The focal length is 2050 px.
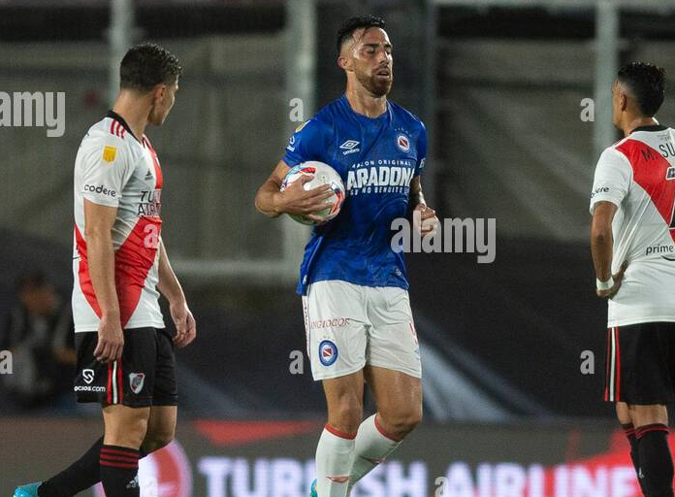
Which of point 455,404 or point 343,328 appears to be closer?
point 343,328

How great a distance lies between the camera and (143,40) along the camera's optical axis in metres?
15.6

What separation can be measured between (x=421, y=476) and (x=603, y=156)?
20.2 feet

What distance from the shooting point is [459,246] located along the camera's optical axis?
50.3 ft

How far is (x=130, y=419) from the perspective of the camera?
7783 millimetres

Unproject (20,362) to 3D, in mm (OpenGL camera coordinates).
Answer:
(-2365, -853, -15459)

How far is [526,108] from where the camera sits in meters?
15.9

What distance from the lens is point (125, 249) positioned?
7818 millimetres

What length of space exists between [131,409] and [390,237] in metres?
1.51

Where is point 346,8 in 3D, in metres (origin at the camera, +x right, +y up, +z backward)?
(0.07, 1.79, -15.35)

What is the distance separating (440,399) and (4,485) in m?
3.22

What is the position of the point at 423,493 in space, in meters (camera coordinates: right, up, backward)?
(0.61, -1.73, -14.45)

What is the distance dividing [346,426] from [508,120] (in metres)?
7.61

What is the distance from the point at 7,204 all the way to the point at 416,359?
7.69 metres

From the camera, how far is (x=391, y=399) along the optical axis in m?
8.59

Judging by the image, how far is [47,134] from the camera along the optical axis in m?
15.8

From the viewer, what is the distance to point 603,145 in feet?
51.1

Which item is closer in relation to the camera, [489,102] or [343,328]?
[343,328]

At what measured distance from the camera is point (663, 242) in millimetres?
8622

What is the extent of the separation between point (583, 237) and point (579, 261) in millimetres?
304
